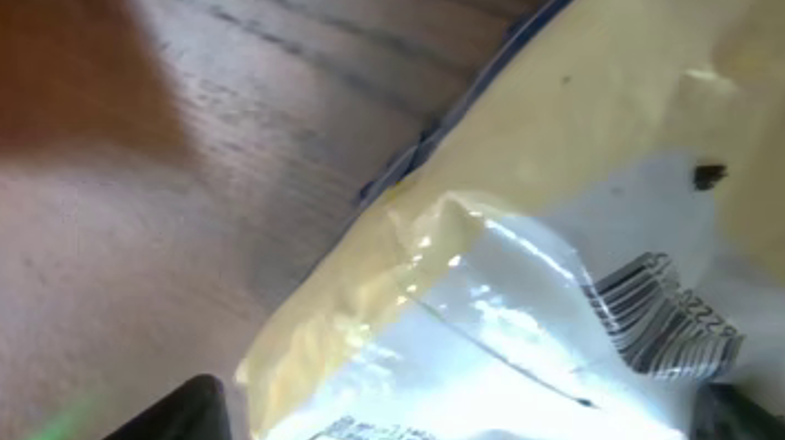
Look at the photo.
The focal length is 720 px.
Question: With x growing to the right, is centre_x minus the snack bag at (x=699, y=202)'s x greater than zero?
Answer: no

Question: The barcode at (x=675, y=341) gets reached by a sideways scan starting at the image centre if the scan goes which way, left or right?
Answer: right

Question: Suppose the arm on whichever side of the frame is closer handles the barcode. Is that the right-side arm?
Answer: yes

